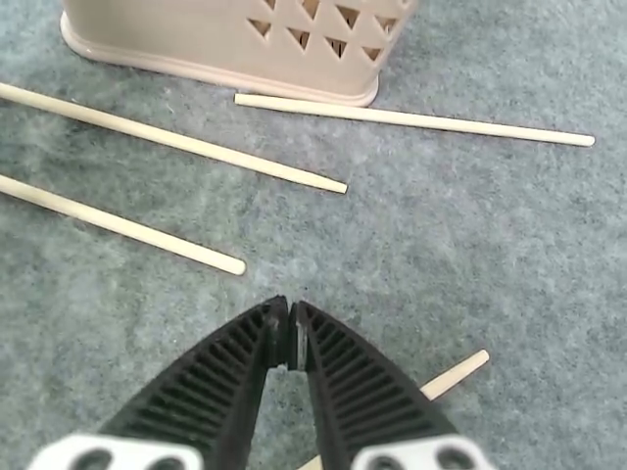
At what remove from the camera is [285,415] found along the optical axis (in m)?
0.158

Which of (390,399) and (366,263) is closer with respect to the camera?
(390,399)

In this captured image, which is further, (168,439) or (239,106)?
(239,106)

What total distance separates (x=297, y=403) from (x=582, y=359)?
0.115 meters

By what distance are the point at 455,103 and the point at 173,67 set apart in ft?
0.427

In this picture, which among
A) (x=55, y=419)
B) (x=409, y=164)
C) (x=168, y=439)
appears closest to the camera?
(x=168, y=439)

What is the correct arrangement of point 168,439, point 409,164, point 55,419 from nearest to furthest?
point 168,439 < point 55,419 < point 409,164

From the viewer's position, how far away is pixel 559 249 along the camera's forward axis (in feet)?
0.637

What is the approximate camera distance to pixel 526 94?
22.5 cm

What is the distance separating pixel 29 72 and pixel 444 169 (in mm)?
181

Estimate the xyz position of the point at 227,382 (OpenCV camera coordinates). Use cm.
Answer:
(-1.7, 3.1, 9.4)

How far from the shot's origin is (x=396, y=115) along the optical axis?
203 mm

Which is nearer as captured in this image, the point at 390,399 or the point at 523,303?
the point at 390,399

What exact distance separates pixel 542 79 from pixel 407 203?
0.364 ft

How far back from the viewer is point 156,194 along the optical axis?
0.578 ft

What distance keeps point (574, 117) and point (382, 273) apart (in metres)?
0.137

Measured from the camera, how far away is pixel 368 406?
8.9 centimetres

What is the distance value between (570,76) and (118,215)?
23.4 centimetres

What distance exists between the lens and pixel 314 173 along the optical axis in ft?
0.616

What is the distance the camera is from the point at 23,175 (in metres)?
0.170

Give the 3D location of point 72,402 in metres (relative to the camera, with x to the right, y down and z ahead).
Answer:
(-0.078, 0.056, 0.146)

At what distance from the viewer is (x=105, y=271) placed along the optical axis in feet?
0.535

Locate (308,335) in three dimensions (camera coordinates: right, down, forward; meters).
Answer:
(0.000, 0.026, 0.115)
